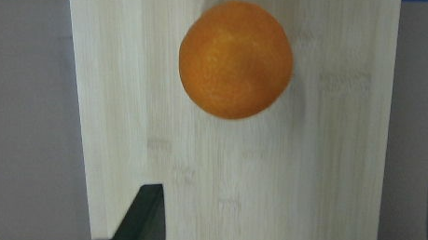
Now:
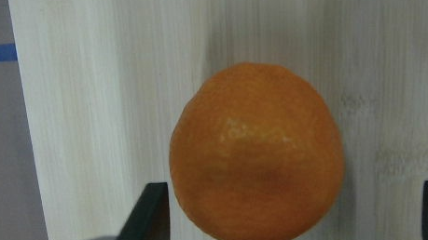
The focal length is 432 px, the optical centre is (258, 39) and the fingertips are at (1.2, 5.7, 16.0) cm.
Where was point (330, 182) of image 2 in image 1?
[281, 74]
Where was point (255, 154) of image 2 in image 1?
[235, 52]
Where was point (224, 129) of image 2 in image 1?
[216, 36]
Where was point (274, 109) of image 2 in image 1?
[248, 25]
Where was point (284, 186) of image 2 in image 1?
[252, 73]
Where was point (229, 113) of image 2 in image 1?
[219, 26]
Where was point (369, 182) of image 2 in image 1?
[315, 96]
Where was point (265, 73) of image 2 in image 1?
[244, 6]
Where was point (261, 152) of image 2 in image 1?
[238, 50]
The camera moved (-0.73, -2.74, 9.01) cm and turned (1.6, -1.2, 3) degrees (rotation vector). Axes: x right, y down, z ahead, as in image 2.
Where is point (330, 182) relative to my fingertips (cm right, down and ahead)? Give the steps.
In image 1: (281, 74)
Lens distortion: small
With the camera's turn undone = (281, 74) rotated by (-1.6, 1.2, -3) degrees = (292, 85)
Shift in y = 85 - 182 = -97 px
Pixels from centre = 85 - 39 = 46 px
Depth = (focal length · move down - pixels from centre · move ahead) / shift = (432 · (-2.74) - 46 · 9.01) / (-97) = (-1183.68 - 414.46) / (-97) = -1598.14 / (-97) = 16.5 cm
Right of the camera = (x - centre x) · depth / focal length = (330 - 258) · 16.5 / 432 = 2.8 cm
Down from the camera = (y - centre y) · depth / focal length = (182 - 39) · 16.5 / 432 = 5.5 cm
Offset = (right, down, depth) - fingertips = (2.8, 5.5, 16.5) - (1.2, 5.7, 16.0) = (1.6, -0.2, 0.5) cm
If I closed now, would that point be between the fingertips? yes
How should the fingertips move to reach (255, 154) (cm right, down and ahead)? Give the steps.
In image 1: (235, 52)
Lens distortion: small
With the camera's turn undone = (235, 52) rotated by (-1.6, 1.2, -3) degrees = (245, 65)
Shift in y = 65 - 154 = -89 px
Pixels from centre = 65 - 39 = 26 px
Depth = (focal length · move down - pixels from centre · move ahead) / shift = (432 · (-2.74) - 26 · 9.01) / (-89) = (-1183.68 - 234.26) / (-89) = -1417.94 / (-89) = 15.9 cm
Right of the camera = (x - centre x) · depth / focal length = (255 - 258) · 15.9 / 432 = -0.1 cm
Down from the camera = (y - centre y) · depth / focal length = (154 - 39) · 15.9 / 432 = 4.2 cm
Offset = (right, down, depth) - fingertips = (-0.1, 4.2, 15.9) - (1.2, 5.7, 16.0) = (-1.3, -1.5, -0.1) cm
If I closed now, would that point be between the fingertips? maybe
